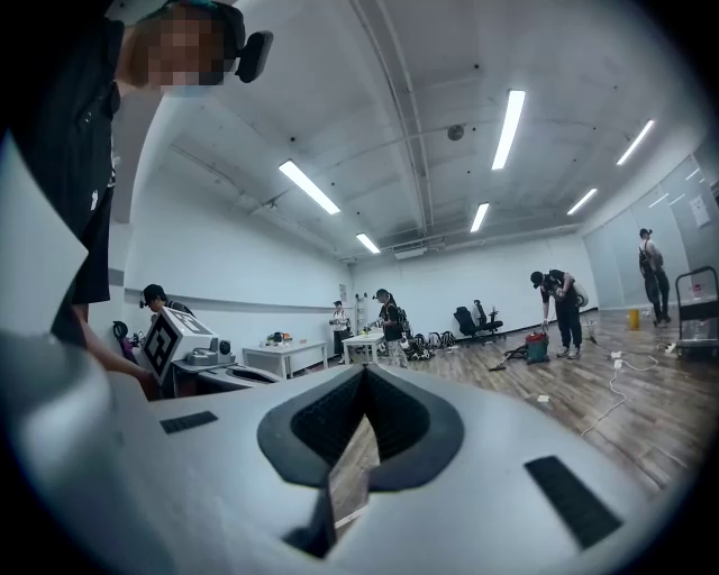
Find the depth of point (420, 337).
(1) 449 cm (2) 220 cm (3) 314 cm
Answer: (1) 449 cm
How far is point (308, 178) from point (439, 156)?
(1) 138 cm (2) 82 cm (3) 232 cm
Answer: (3) 232 cm
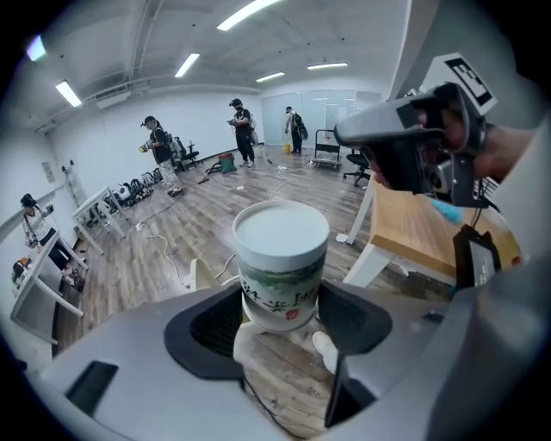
Find the depth of point (279, 180).
(1) 336 cm (2) 230 cm
Answer: (2) 230 cm
How far is point (275, 165) from point (275, 152)?
(1) 291 cm (2) 155 cm
Answer: (2) 155 cm
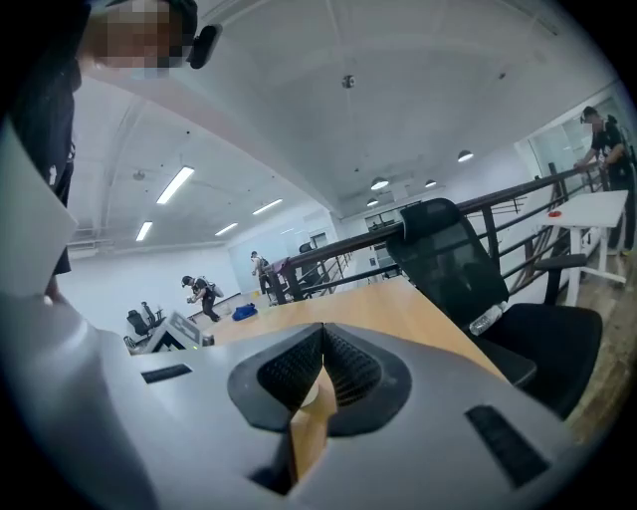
Find the depth of point (402, 262).
(1) 65 cm (2) 31 cm
Answer: (1) 65 cm
How far is point (439, 318) from point (266, 179)?
(1) 254 cm (2) 529 cm
Answer: (2) 529 cm
